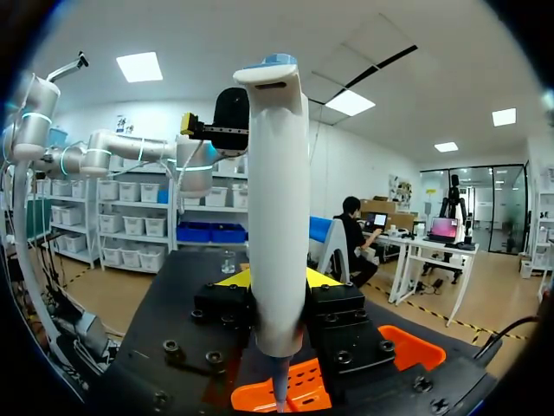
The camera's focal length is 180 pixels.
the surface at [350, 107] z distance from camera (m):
2.47
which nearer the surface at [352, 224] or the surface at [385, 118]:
surface at [352, 224]
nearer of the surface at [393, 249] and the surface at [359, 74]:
surface at [359, 74]
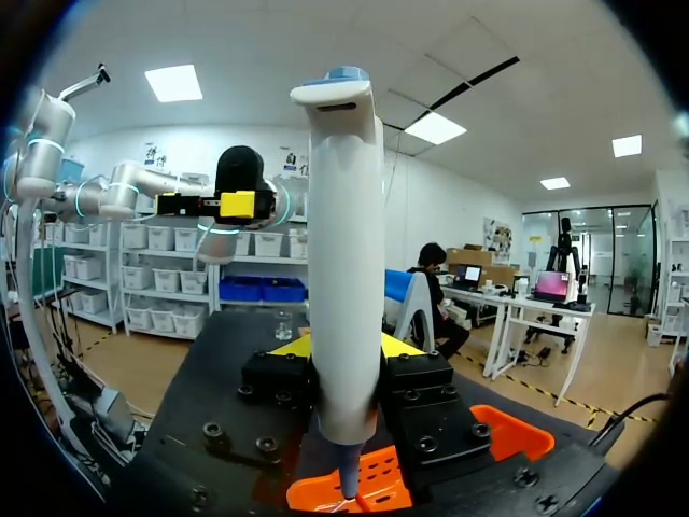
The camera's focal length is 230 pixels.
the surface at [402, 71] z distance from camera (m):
1.46
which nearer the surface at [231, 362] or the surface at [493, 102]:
surface at [231, 362]
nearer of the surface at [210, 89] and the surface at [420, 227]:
surface at [210, 89]
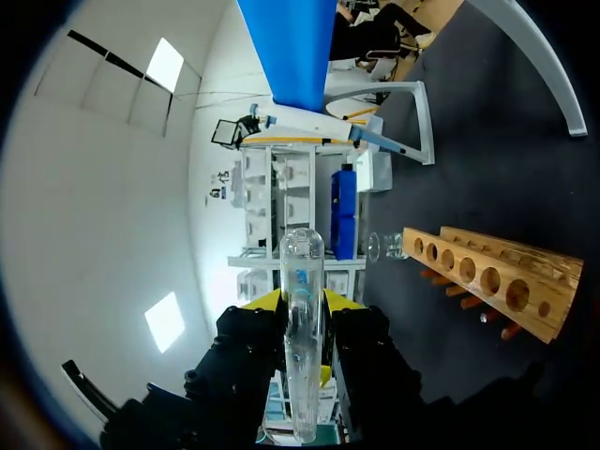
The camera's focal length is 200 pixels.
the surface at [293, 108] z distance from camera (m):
0.24
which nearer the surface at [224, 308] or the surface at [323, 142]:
surface at [323, 142]
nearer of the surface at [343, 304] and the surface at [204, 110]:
surface at [343, 304]
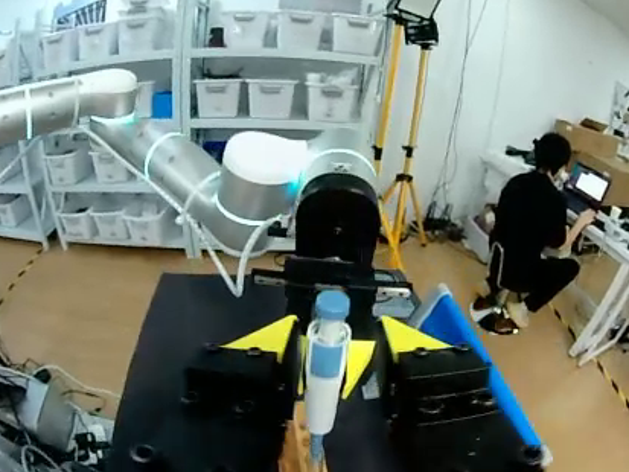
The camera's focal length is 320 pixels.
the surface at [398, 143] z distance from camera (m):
2.42
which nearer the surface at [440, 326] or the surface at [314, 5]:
surface at [440, 326]
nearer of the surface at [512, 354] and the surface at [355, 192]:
surface at [355, 192]
